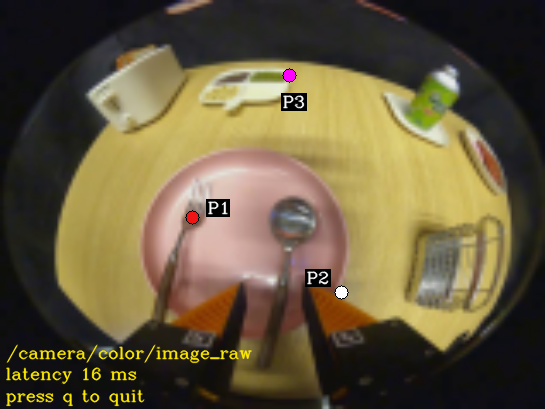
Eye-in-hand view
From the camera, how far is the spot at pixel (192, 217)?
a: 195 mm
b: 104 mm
a
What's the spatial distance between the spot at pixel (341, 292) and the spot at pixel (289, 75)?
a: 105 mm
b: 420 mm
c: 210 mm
b
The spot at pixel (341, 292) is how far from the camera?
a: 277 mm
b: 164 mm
b
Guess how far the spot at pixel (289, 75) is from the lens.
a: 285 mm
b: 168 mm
a
